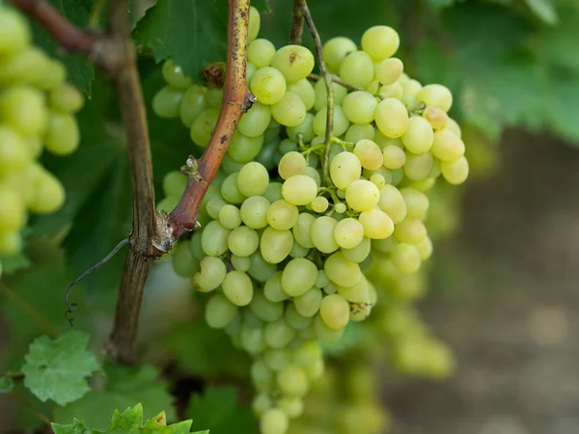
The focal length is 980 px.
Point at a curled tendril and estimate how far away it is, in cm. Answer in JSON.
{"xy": [86, 274], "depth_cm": 48.5}
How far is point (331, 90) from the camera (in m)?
0.500
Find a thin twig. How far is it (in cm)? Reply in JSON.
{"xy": [337, 82], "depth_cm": 51.6}
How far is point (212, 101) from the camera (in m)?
0.518
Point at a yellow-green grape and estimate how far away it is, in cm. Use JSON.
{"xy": [293, 62], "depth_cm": 49.3}
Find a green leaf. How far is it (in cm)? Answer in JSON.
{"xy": [120, 396], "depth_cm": 56.9}
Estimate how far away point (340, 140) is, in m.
0.499
